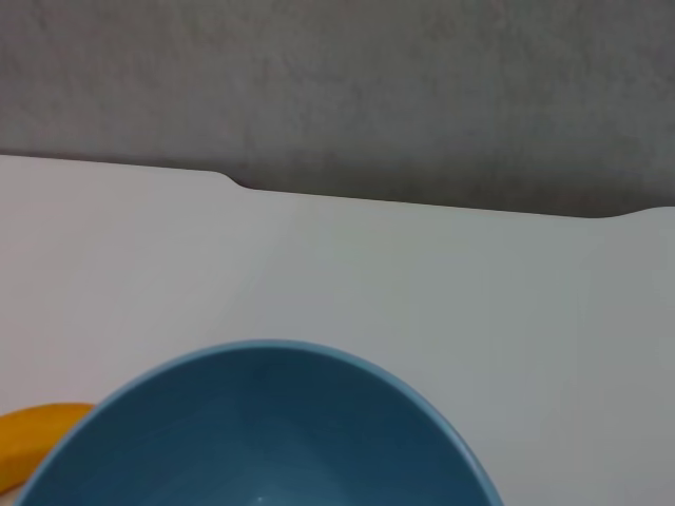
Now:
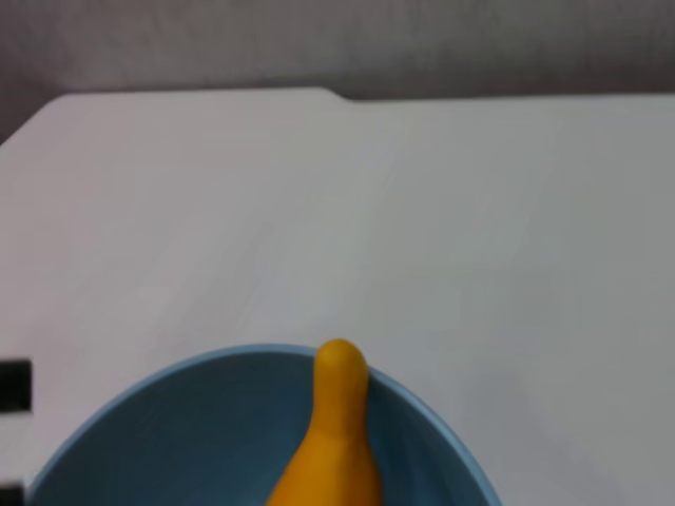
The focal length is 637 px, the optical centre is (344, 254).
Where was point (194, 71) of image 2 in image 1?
[99, 144]
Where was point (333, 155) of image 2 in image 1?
[222, 231]
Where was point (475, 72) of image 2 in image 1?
[355, 173]
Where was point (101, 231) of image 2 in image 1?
out of view
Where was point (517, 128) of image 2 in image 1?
[384, 223]
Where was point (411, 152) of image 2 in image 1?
[292, 235]
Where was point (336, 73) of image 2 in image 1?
[234, 160]
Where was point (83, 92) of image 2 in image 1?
out of view
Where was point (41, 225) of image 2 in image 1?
out of view
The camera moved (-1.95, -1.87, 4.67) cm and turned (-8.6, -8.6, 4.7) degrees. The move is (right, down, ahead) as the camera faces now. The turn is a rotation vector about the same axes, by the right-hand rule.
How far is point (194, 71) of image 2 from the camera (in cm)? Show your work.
In image 1: (99, 144)
Lens distortion: small
With the camera's turn undone = (99, 144) rotated by (8.6, 8.6, -4.7) degrees = (185, 66)
Parallax in x = 185 - 194 = -9 px, too small to triangulate
Depth by eye ≈ 67.5 cm
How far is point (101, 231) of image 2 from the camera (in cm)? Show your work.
In image 1: out of view, so can't triangulate
Depth by eye ≈ 55.5 cm
